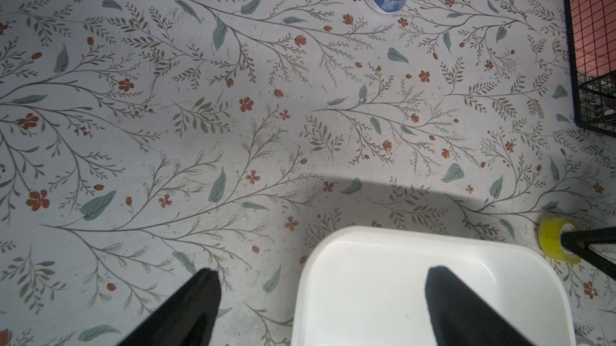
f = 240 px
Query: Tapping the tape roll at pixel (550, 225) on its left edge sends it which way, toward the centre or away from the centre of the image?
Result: away from the centre
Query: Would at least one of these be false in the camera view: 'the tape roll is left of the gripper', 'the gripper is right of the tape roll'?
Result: yes
